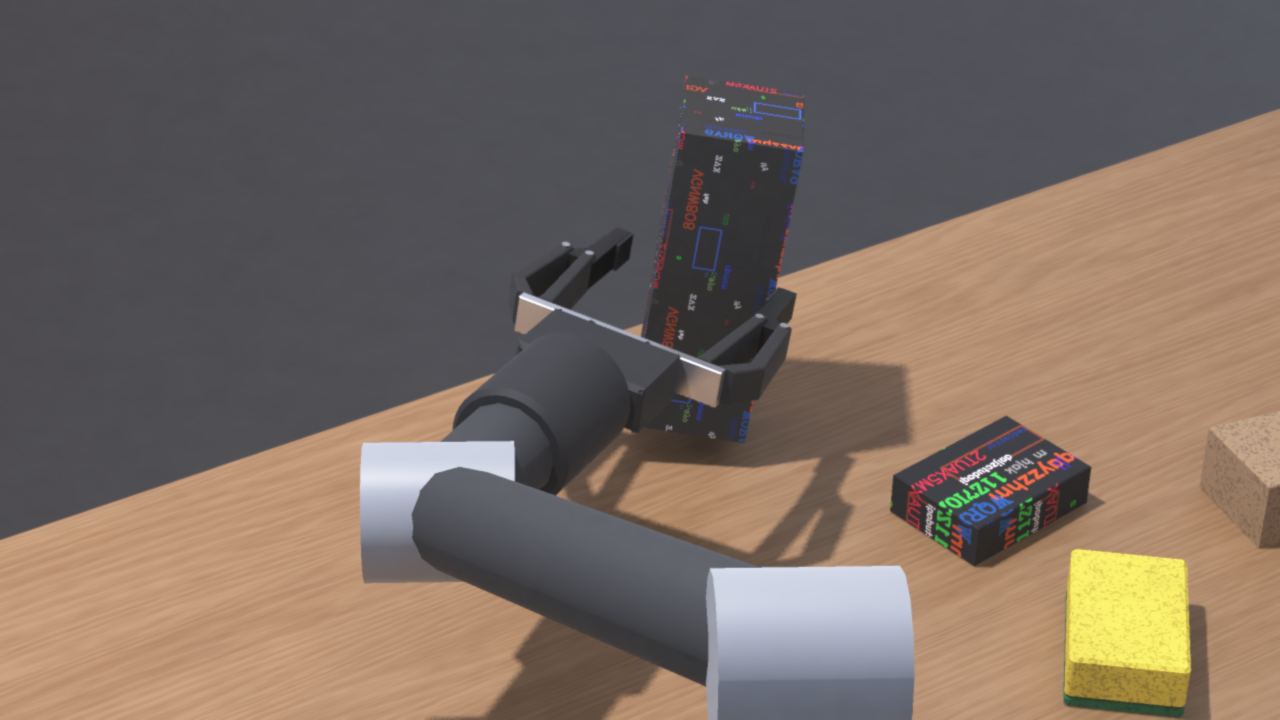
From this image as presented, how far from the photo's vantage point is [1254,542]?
1607 mm

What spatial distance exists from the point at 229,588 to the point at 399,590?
0.09 metres

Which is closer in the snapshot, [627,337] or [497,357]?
[627,337]

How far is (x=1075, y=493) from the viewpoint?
1.62 meters

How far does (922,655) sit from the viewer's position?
1520 mm

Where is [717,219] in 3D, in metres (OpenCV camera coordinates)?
(0.043, -0.078, 1.575)

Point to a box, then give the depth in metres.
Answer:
(990, 490), 1.600 metres

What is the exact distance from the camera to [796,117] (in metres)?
1.59

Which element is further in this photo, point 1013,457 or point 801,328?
point 801,328

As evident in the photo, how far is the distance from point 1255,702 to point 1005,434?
235mm

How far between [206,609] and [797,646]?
574 millimetres

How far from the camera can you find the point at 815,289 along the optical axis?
1.82 m

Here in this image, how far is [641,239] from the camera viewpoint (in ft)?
11.75

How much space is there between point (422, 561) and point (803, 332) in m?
0.50

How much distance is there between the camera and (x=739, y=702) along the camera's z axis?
1.05 meters

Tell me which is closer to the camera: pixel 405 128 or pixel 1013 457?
pixel 1013 457

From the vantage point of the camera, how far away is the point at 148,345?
3.36 m

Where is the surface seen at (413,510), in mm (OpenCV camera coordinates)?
(-107, 71, 1336)
